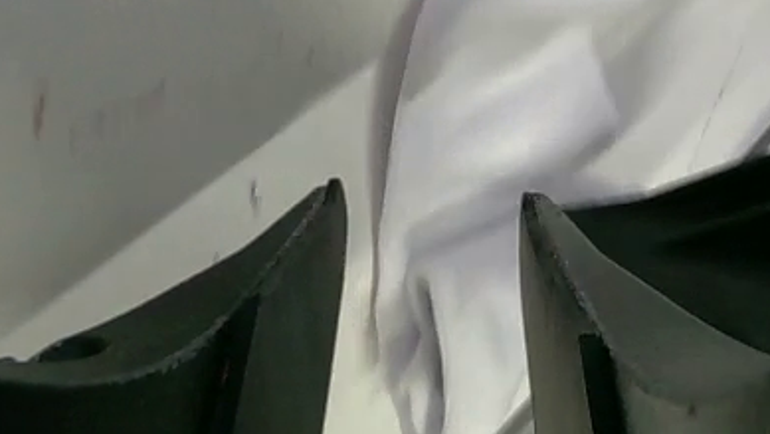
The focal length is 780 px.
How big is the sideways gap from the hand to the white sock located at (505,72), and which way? 17 mm right
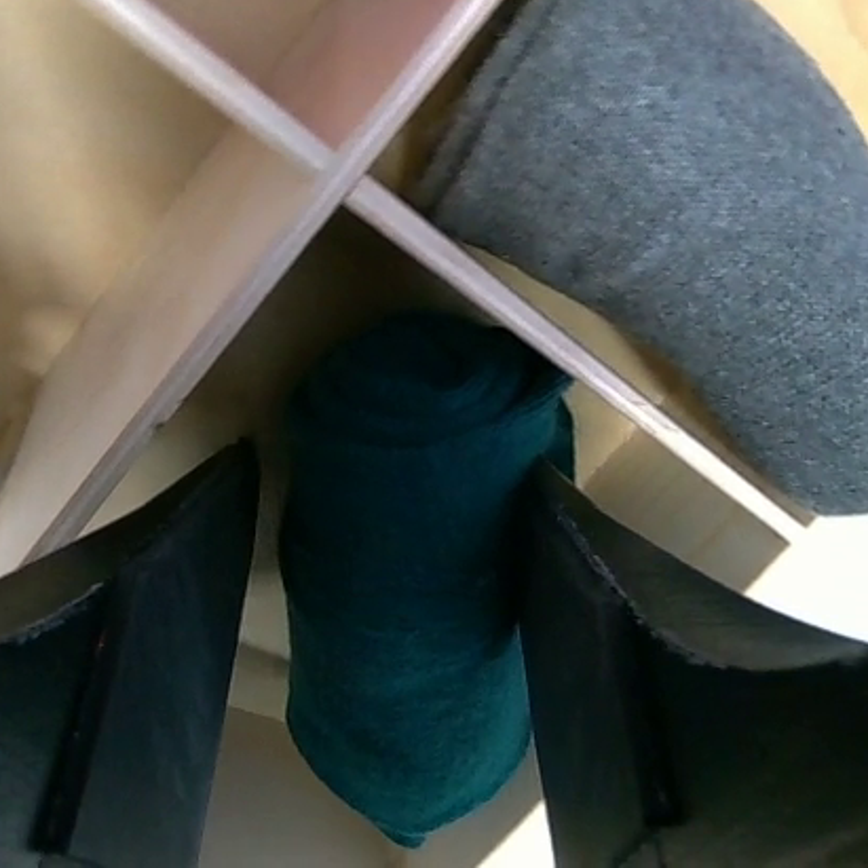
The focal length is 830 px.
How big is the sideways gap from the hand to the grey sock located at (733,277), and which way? 53 mm right
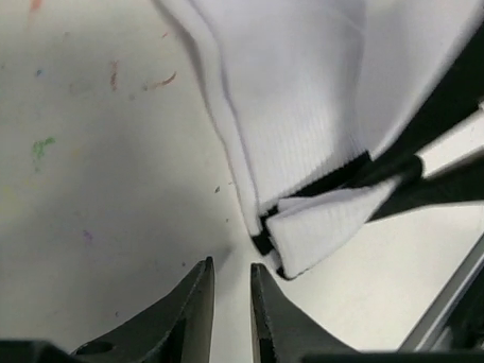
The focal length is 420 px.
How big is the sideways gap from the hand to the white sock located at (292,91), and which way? 23 mm right
